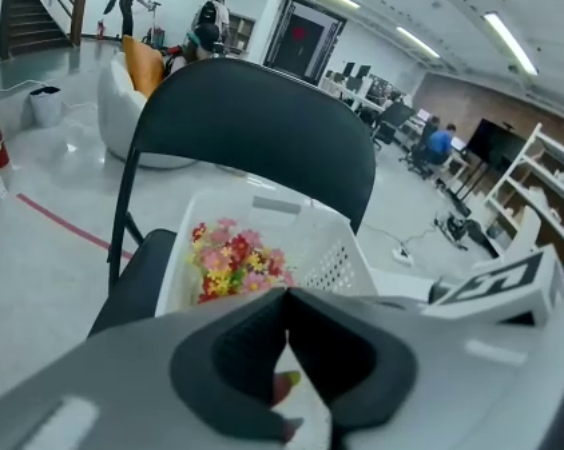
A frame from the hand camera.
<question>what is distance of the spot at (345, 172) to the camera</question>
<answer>About 13.5 inches</answer>
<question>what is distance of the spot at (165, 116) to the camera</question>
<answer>About 10.4 inches</answer>
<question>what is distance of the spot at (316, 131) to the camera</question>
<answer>About 12.3 inches</answer>
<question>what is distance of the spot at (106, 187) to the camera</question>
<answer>About 34.1 inches</answer>
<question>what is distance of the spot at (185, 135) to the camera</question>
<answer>About 11.2 inches</answer>
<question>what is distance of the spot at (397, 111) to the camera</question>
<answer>About 89.8 inches</answer>
